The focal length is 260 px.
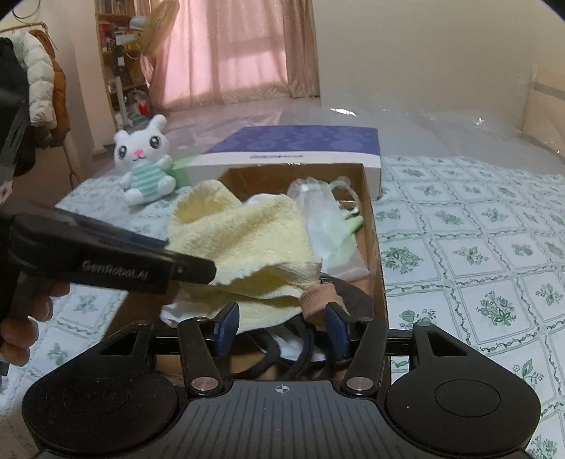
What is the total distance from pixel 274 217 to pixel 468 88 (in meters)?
1.38

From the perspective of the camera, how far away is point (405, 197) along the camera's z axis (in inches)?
15.42

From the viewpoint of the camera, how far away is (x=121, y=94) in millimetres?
1250

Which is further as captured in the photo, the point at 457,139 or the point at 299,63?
the point at 299,63

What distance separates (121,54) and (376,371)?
1.89 metres

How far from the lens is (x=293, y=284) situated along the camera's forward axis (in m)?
0.19

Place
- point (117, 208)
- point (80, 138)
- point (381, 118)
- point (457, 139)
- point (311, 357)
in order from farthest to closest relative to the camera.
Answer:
point (80, 138), point (381, 118), point (457, 139), point (117, 208), point (311, 357)

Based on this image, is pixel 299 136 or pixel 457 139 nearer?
pixel 299 136

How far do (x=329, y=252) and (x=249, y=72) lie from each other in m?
1.89

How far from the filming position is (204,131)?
951 millimetres

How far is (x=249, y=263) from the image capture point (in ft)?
0.62

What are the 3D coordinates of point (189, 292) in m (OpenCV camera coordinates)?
(-0.072, 0.037, 0.198)

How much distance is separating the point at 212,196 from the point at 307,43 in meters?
1.76

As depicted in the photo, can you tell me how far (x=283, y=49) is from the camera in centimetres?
151.6

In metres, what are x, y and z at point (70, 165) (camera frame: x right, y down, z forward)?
(-1.306, -0.489, 1.195)

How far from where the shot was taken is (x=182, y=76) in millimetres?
1694

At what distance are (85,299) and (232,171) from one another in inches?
11.75

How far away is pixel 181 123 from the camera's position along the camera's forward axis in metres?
1.38

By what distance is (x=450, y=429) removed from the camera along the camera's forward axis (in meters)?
0.04

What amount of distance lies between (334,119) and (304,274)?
2.806 ft

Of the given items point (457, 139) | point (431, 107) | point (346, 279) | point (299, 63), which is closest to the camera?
point (346, 279)

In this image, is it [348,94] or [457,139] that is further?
[348,94]

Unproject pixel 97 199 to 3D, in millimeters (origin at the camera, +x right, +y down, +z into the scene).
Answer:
(-470, -117, 555)
